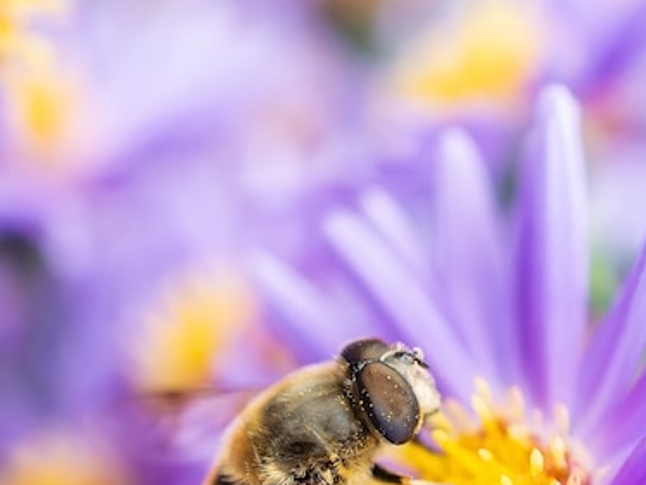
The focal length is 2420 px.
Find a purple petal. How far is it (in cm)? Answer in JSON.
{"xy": [551, 252], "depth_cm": 8.7}
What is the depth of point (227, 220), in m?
0.115
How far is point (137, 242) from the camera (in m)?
0.114
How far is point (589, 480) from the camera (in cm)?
8.7
